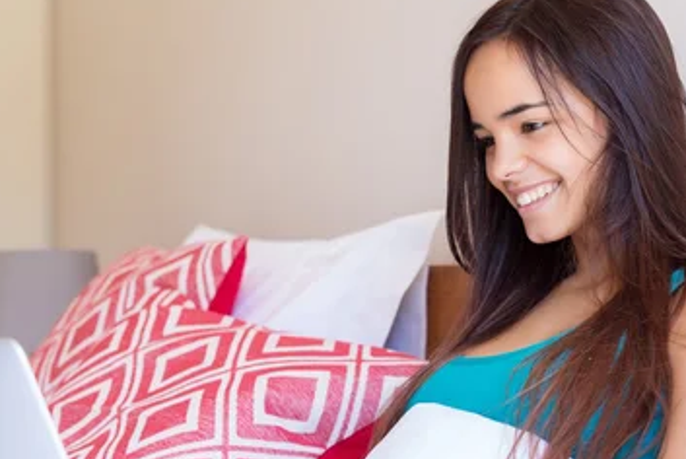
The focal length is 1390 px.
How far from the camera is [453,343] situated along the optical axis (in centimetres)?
171

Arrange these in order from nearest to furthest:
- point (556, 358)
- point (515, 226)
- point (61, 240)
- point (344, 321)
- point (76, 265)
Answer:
point (556, 358) < point (515, 226) < point (344, 321) < point (76, 265) < point (61, 240)

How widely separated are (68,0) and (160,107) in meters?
0.72

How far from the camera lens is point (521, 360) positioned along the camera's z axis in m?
1.51

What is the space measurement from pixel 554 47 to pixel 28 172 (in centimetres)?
262

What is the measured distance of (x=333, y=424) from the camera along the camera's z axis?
173cm

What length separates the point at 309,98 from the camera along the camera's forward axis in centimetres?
267

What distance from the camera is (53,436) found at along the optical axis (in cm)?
101

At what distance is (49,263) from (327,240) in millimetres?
898

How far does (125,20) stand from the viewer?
346 cm

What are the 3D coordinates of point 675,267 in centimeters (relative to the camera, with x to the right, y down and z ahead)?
(35, 4, 145)

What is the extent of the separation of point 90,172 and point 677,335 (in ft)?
8.30

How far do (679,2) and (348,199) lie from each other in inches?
34.7

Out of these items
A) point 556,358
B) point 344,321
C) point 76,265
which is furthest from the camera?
point 76,265

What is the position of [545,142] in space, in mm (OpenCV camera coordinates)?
(221, -94, 1518)

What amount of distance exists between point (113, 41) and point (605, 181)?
87.8 inches

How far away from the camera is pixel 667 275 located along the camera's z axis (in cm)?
143

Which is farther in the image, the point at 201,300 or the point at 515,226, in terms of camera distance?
the point at 201,300

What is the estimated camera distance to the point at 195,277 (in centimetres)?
218

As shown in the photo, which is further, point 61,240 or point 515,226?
point 61,240

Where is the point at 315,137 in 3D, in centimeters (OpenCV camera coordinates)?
(-5, -18, 265)

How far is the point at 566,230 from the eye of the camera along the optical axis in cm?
154

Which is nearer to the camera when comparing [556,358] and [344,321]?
[556,358]
